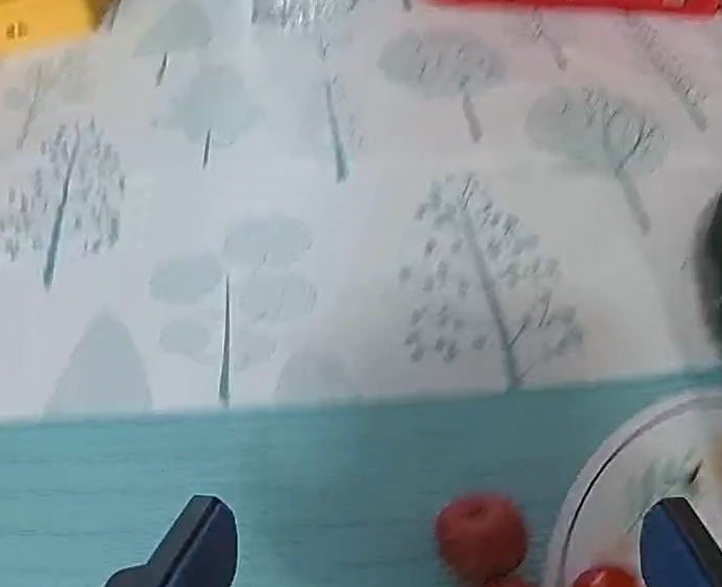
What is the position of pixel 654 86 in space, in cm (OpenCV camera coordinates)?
(20.8, -15.4, 41.1)

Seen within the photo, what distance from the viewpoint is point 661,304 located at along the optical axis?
301mm

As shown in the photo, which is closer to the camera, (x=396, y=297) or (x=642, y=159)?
(x=396, y=297)

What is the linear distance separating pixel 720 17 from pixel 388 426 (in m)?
0.503

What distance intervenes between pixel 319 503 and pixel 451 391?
7.6cm

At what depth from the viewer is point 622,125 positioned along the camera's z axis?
0.382 m

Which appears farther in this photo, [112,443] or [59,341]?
[59,341]

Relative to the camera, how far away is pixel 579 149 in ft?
1.203

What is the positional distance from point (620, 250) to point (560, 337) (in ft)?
0.229

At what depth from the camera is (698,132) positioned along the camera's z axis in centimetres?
38.3

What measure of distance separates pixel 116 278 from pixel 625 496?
10.32 inches

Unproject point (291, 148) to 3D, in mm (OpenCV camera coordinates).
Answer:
(-41, -84, 362)

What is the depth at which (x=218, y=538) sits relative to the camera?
0.107 m

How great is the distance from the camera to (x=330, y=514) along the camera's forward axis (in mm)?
243

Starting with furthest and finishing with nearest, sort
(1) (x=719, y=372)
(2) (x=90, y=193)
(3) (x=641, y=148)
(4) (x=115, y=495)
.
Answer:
(3) (x=641, y=148) → (2) (x=90, y=193) → (1) (x=719, y=372) → (4) (x=115, y=495)

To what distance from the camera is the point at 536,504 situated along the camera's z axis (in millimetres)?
244

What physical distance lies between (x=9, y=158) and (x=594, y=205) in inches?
14.28

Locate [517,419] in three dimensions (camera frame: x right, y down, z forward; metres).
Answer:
(0.067, 0.054, 0.266)

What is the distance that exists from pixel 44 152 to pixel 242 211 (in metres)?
0.152

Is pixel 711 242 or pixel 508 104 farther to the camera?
pixel 508 104

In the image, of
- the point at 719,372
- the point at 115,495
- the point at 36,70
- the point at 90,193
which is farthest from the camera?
the point at 36,70

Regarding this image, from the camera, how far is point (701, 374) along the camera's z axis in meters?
0.278

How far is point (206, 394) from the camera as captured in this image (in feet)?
0.897
